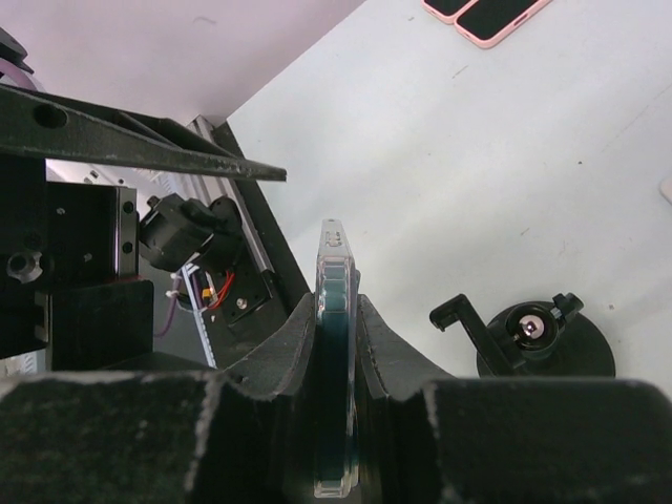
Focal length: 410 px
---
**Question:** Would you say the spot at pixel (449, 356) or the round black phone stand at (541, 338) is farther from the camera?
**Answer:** The spot at pixel (449, 356).

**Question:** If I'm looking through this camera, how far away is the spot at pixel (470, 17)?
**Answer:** It's 0.538 m away.

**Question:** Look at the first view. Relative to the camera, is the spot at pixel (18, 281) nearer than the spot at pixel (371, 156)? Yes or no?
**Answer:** Yes.

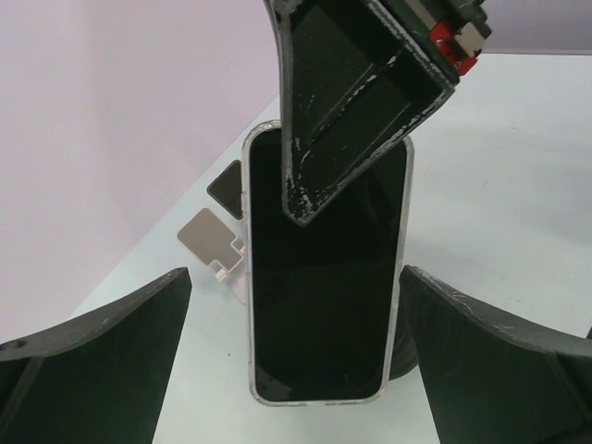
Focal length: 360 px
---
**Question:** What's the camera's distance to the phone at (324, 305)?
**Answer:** The phone at (324, 305) sits about 0.180 m away.

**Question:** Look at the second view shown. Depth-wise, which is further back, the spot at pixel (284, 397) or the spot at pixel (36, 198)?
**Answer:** The spot at pixel (36, 198) is the farther one.

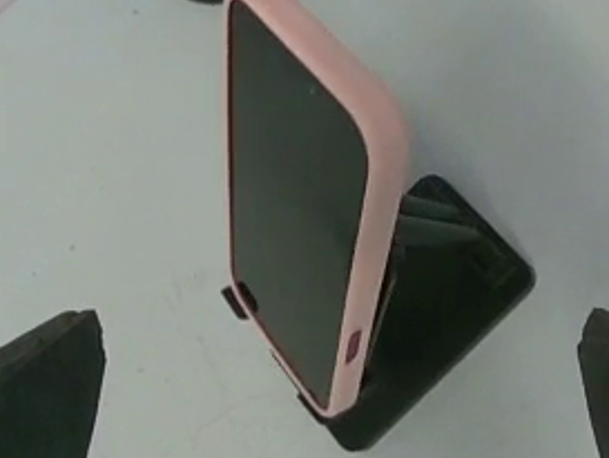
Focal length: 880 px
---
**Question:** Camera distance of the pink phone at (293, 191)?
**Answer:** About 0.260 m from the camera.

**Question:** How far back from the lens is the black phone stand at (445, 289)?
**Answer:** 0.374 m from the camera.

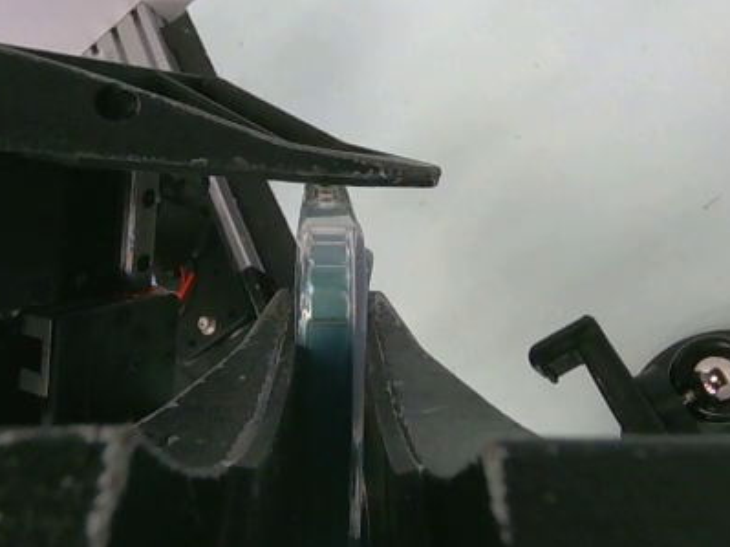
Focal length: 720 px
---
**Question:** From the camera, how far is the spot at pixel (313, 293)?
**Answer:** It's about 0.110 m away.

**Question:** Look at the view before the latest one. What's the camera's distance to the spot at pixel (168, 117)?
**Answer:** The camera is 0.476 m from the spot at pixel (168, 117).

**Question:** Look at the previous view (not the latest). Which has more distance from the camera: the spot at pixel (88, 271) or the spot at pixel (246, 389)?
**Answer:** That's the spot at pixel (88, 271).

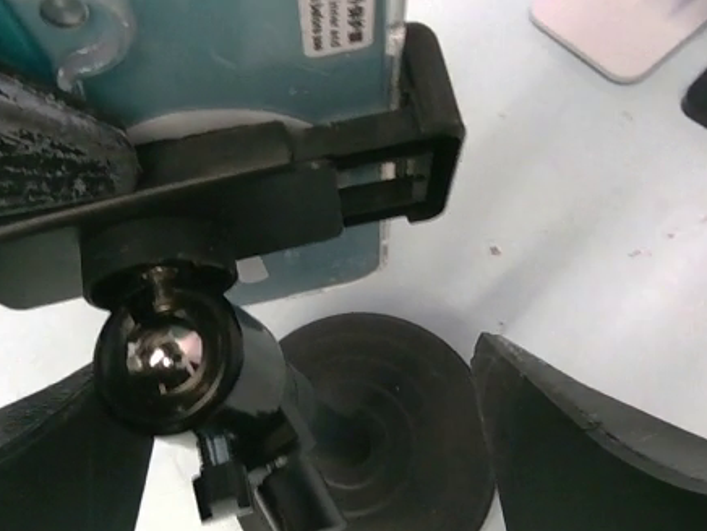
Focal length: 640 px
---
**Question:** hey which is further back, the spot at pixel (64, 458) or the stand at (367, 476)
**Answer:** I think the stand at (367, 476).

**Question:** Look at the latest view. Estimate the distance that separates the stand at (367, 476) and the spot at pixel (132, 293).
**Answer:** Around 0.169 m.

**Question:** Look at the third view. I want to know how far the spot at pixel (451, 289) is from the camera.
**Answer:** The depth is 0.373 m.

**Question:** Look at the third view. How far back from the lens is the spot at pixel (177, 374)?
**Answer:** The depth is 0.441 m.

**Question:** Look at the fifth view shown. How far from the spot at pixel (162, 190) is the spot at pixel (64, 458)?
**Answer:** Just about 0.043 m.

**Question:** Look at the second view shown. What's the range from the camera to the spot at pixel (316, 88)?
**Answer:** About 0.139 m.

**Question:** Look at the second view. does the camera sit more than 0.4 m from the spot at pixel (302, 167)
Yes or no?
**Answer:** No.

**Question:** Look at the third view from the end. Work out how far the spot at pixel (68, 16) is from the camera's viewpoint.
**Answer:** That's 0.529 m.

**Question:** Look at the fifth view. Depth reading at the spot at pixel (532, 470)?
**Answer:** Close to 0.110 m.

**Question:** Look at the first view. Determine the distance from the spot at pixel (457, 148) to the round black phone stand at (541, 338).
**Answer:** About 0.317 m apart.

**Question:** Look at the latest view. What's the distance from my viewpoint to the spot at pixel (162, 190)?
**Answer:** I'd say 0.098 m.

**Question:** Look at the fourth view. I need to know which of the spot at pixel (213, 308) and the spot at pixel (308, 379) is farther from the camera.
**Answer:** The more distant is the spot at pixel (213, 308).

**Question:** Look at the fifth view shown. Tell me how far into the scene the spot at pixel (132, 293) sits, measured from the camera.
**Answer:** I'd say 0.106 m.

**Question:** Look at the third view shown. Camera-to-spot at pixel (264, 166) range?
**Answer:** Roughly 0.270 m.

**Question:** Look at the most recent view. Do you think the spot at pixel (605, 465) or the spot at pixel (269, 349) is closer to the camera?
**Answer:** Pretty sure it's the spot at pixel (605, 465).

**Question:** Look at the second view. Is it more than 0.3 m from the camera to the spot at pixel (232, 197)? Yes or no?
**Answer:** Yes.

